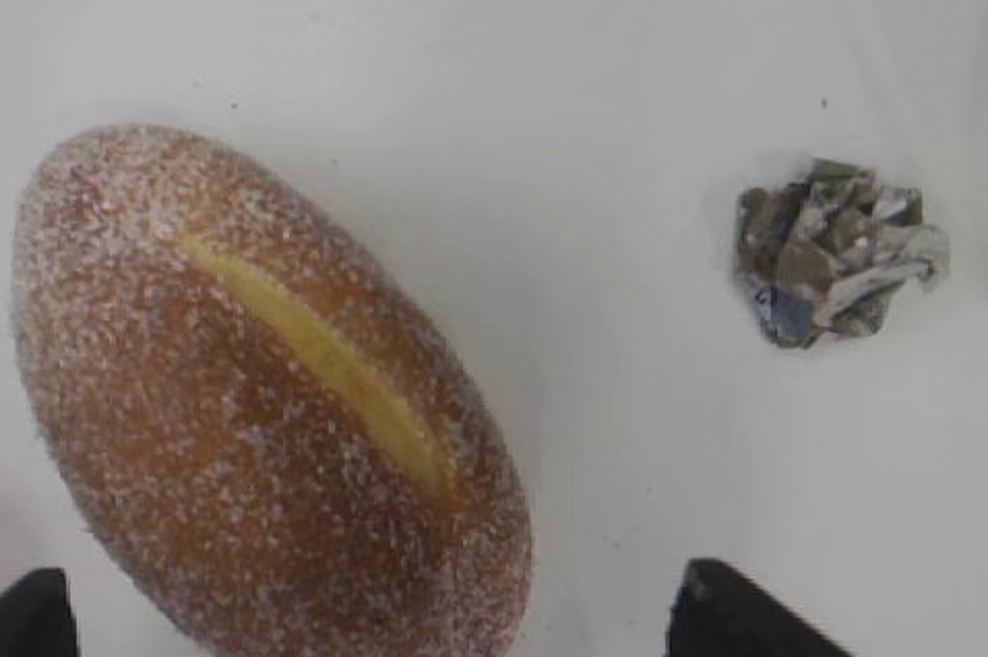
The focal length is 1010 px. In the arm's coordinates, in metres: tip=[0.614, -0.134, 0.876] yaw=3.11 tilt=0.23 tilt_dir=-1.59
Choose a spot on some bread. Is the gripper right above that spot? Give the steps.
Bread: pixel (267, 416)
Spot straight below the gripper: (365, 525)
Error right in the image ~ -0.013 m
Error up in the image ~ 0.016 m
Image right, in the arm's axes = (cos(yaw), sin(yaw)) = (cos(3.11), sin(3.11)) = (-1.000, 0.032)
Image up, in the arm's axes = (-sin(yaw), cos(yaw)) = (-0.032, -1.000)
Move = error right * image right + error up * image up = -0.013 * (-1.000, 0.032) + 0.016 * (-0.032, -1.000) = (0.012, -0.016) m
Goal = tip + move = (0.614, -0.134) + (0.012, -0.016) = (0.626, -0.150) m
Length of the move = sqrt(0.012**2 + (-0.016)**2) = 0.02000 m
Lined up (within 0.02 m)? 0.02000 >= 0.02, so no
